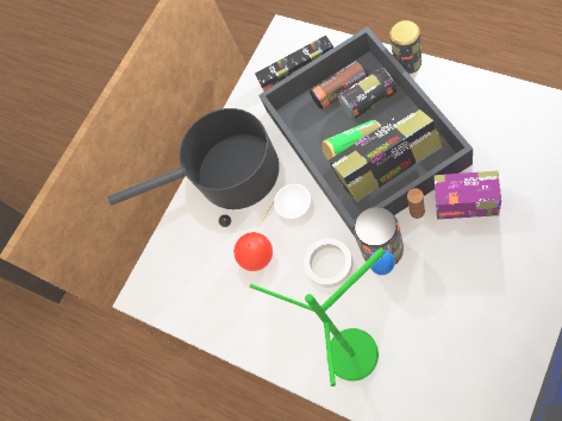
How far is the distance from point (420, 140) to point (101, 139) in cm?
75.0

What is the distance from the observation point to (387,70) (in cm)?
152.9

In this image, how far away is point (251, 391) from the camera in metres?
2.251

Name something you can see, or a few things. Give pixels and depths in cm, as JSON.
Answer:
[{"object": "pot", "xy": [222, 161], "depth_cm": 154.6}, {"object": "cylinder", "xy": [416, 203], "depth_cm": 130.9}, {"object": "can", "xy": [337, 85], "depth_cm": 149.4}, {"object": "box", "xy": [292, 62], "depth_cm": 154.9}]

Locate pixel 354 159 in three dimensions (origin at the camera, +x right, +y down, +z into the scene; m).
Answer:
(0.148, -0.102, 1.317)

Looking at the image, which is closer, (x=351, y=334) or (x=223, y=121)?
(x=351, y=334)

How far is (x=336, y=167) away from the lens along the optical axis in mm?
1325

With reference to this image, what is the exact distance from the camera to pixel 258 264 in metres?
1.370

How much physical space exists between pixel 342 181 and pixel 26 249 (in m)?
0.710

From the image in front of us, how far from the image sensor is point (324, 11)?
2800mm

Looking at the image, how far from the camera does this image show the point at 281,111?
61.49 inches

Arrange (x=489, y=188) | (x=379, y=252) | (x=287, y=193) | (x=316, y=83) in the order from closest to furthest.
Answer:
(x=379, y=252)
(x=489, y=188)
(x=287, y=193)
(x=316, y=83)

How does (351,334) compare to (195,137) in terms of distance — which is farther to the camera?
(195,137)

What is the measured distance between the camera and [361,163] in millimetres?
1301

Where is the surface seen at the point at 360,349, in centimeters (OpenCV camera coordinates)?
(15.7, 27.4, 129.2)

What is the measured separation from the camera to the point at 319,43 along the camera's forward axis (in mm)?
1551

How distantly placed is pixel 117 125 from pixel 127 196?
266mm

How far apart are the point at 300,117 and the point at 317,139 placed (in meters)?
0.076
